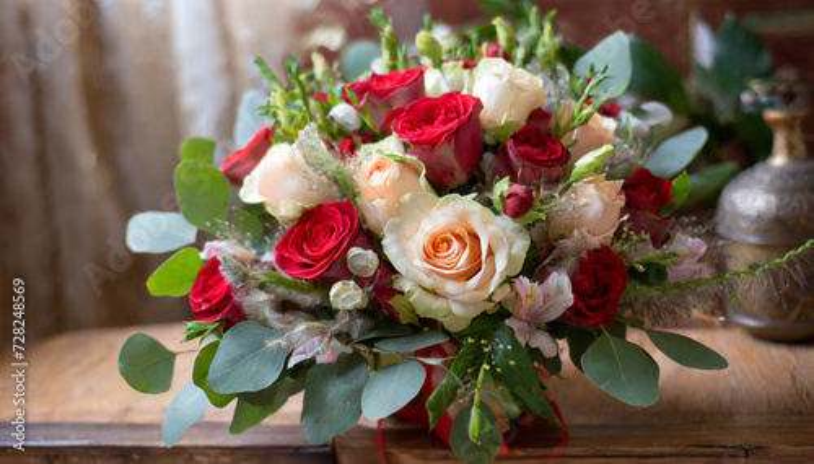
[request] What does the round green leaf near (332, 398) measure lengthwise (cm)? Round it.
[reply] roughly 6 cm
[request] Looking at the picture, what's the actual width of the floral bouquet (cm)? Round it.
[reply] roughly 35 cm
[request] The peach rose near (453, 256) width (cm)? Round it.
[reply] roughly 8 cm
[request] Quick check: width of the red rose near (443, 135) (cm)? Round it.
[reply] roughly 6 cm
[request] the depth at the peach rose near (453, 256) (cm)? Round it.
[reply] roughly 60 cm
